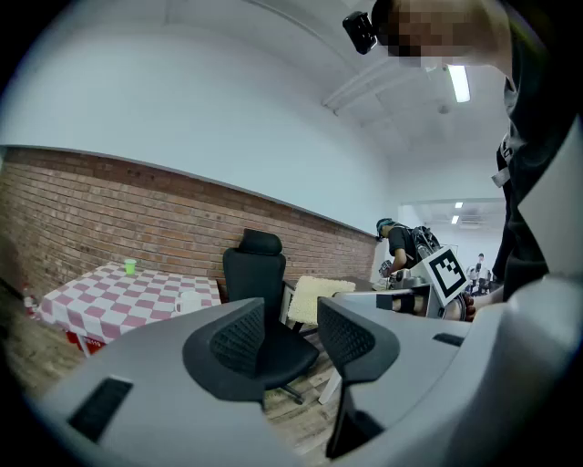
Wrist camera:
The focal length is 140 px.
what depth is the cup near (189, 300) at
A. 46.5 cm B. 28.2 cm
A. 46.5 cm
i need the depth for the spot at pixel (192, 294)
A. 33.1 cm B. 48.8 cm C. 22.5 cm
B. 48.8 cm
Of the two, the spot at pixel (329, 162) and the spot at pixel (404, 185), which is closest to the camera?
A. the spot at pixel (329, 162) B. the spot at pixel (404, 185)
A. the spot at pixel (329, 162)
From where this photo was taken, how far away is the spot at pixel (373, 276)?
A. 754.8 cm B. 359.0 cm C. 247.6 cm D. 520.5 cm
C. 247.6 cm
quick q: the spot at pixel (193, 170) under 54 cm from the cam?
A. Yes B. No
B. No
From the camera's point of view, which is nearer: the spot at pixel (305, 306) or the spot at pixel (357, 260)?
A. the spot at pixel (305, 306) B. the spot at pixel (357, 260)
A. the spot at pixel (305, 306)
